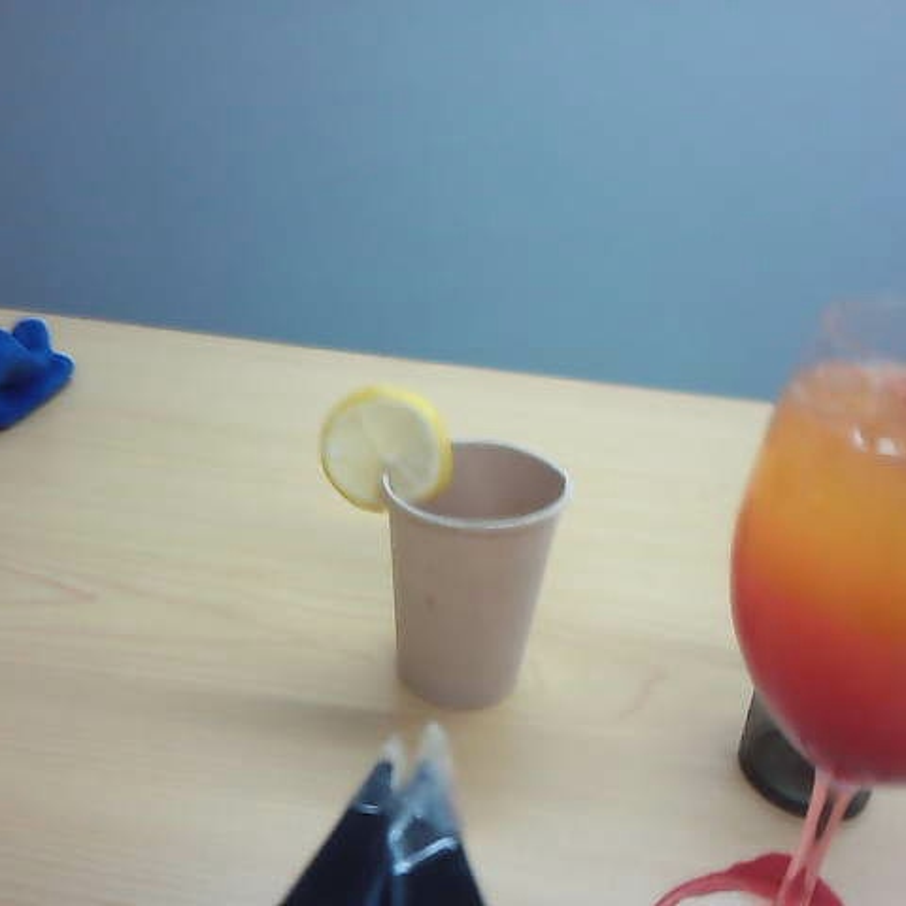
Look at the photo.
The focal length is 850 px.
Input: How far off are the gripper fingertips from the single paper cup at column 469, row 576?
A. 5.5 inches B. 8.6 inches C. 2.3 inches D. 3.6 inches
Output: B. 8.6 inches
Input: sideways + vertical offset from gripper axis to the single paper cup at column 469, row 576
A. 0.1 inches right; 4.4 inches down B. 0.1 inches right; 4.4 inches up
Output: A. 0.1 inches right; 4.4 inches down
